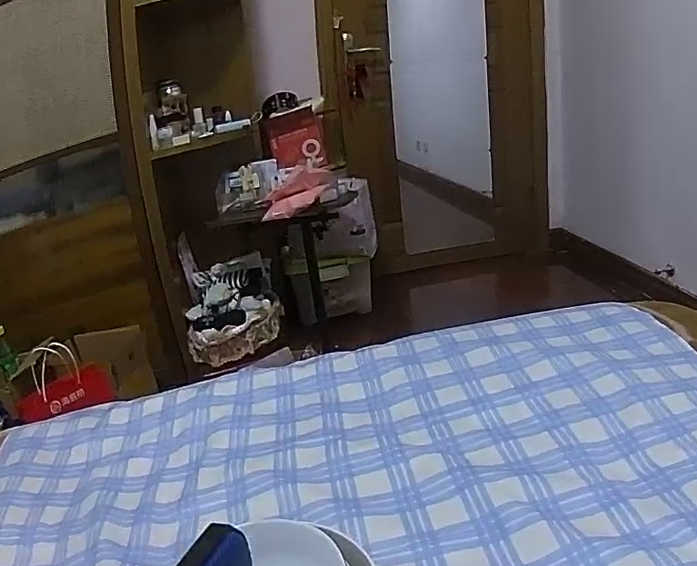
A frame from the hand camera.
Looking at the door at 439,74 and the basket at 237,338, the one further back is the door.
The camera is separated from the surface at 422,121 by 2.23 m.
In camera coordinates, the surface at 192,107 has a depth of 1.67 m.
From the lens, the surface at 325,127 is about 2.10 m away.
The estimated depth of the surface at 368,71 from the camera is 2.06 m.
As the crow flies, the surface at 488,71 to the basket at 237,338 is 1.47 m.
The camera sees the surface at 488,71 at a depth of 2.14 m.
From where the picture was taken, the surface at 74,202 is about 1.56 m away.
